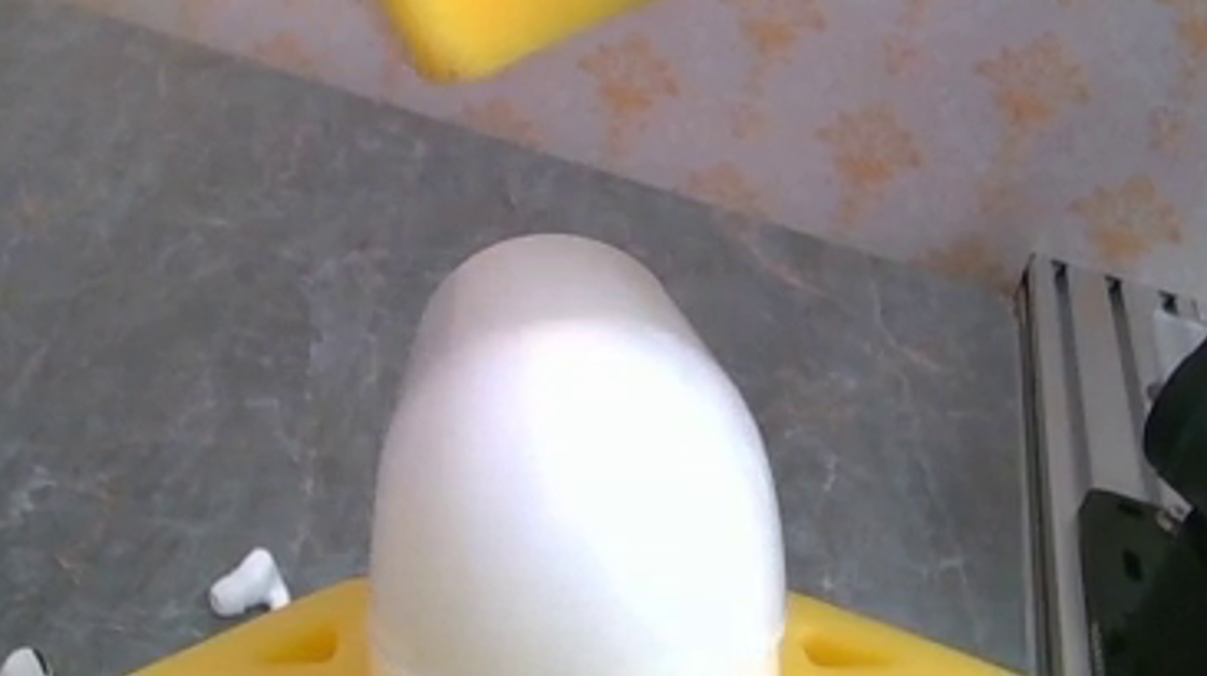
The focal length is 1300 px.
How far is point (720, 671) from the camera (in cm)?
5.9
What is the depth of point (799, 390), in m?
0.562
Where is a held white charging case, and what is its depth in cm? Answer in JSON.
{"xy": [575, 605], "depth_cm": 5.8}
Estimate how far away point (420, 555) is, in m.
0.062
